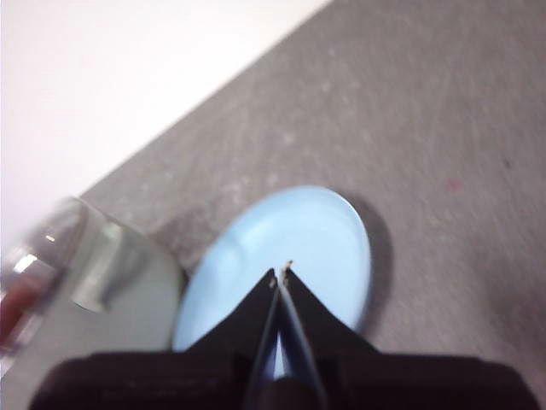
Input: Which one is less deep in the scene, pixel x=60, y=67 or pixel x=351, y=131? Tell me briefly.
Output: Pixel x=351, y=131, I think.
Input: Please compute the straight-line distance between pixel x=6, y=31 and pixel x=351, y=131. No need to be exact. Tell me briefly.
Output: That's roughly 74 cm.
Input: What margin of depth does pixel x=115, y=79 have over pixel x=204, y=282? No need to be exact. Tell me briefly.
Output: It's 42 cm deeper.
Input: Tell me the distance between the camera and pixel x=119, y=178. No need to be exact. Tell me briefly.
Output: Close to 88 cm.
Input: What's the distance from my viewpoint to pixel x=204, y=160? No need to be exact. Tell me briefly.
Output: 62 cm, roughly.
Input: Please tell me the depth of pixel x=6, y=31 as seen from the camera. No need to be exact. Tell me briefly.
Output: That's 74 cm.
